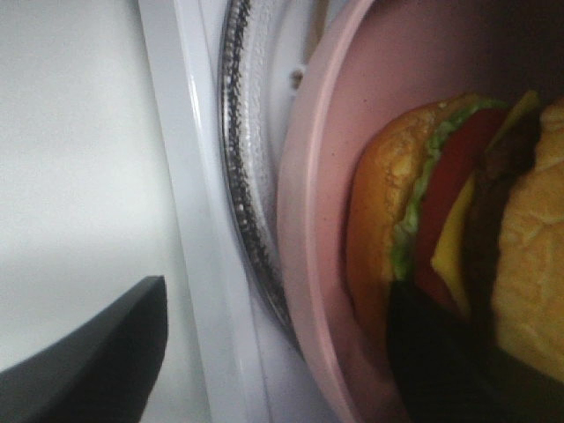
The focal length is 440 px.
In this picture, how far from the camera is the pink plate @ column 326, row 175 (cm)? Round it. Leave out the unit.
14
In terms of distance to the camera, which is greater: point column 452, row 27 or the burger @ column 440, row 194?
point column 452, row 27
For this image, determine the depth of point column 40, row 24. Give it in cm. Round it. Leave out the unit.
15
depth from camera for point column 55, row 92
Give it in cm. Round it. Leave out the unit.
15
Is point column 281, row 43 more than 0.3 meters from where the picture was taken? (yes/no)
no
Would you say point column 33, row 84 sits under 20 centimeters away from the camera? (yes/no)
yes
